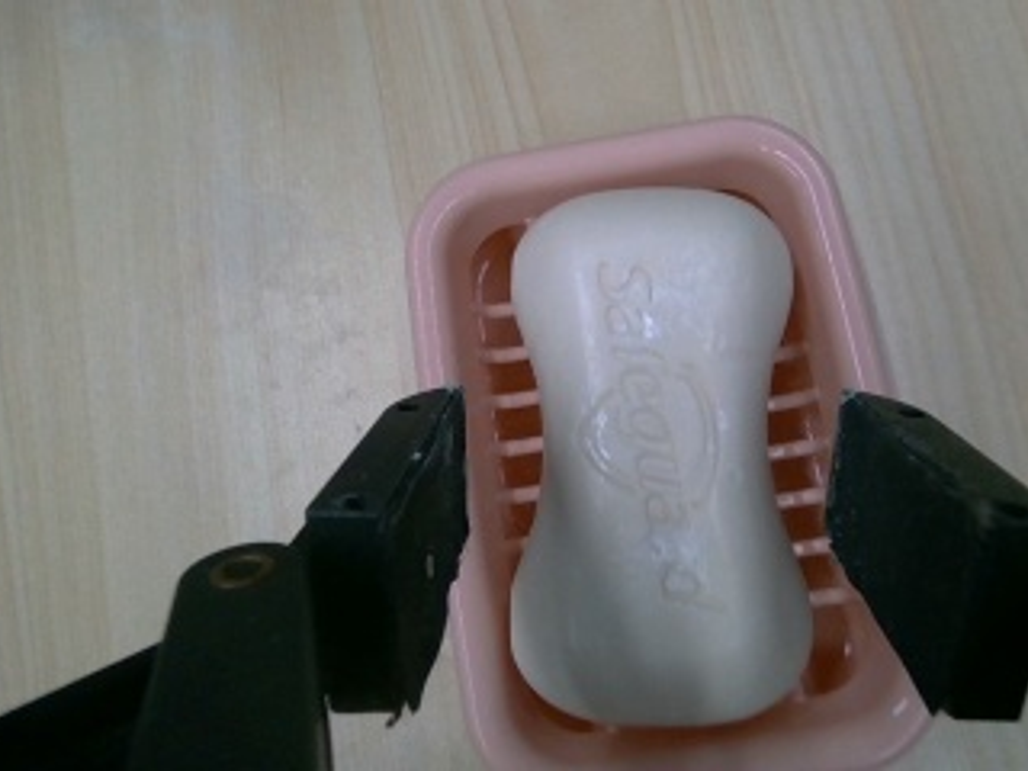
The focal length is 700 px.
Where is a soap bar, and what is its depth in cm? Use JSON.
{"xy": [660, 595], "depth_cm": 11.0}
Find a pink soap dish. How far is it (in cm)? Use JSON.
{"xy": [849, 721], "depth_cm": 12.1}
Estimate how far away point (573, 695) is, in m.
0.12
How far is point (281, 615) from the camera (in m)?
0.06
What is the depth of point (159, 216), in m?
0.18
